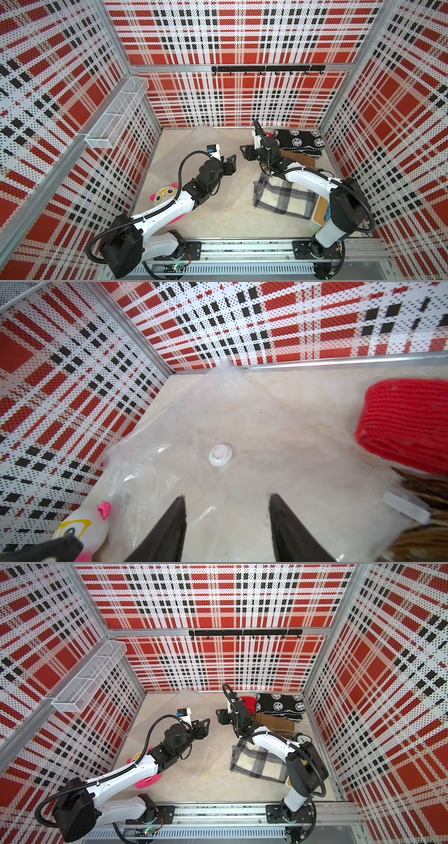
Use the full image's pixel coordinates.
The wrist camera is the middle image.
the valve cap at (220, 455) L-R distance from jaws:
1.3 cm left
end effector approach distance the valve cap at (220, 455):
23.3 cm
